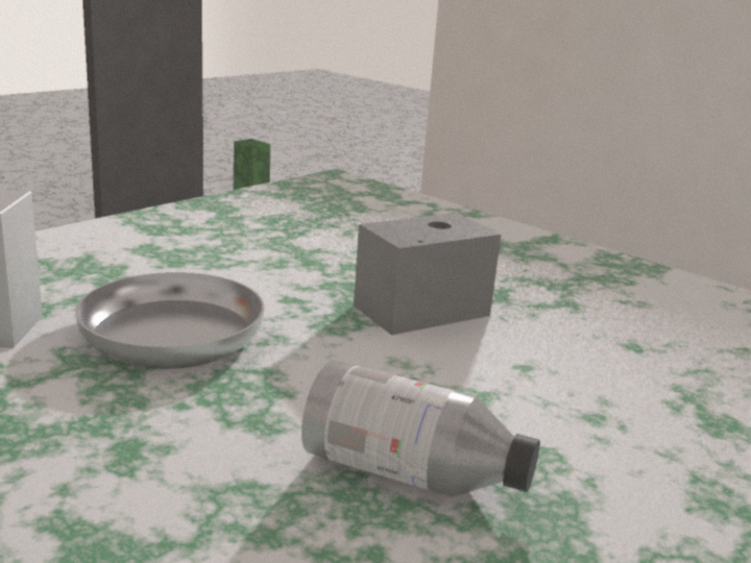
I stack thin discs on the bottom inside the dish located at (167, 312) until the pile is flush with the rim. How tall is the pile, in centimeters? 2.1
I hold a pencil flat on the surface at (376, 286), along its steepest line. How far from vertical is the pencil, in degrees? 0
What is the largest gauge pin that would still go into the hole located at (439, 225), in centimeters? 2.0
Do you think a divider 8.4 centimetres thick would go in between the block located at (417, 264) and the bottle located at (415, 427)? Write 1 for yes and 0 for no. 1
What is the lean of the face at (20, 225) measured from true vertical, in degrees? 0
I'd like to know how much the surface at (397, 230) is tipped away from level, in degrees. 0
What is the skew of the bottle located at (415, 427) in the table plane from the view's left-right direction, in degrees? 23
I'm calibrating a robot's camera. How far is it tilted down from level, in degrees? 22
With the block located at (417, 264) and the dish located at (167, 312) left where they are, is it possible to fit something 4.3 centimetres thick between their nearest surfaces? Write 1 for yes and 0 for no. 1
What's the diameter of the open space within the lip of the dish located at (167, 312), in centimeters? 13.5
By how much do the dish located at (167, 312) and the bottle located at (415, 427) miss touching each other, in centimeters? 10.7
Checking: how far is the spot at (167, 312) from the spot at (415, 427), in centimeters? 29.2
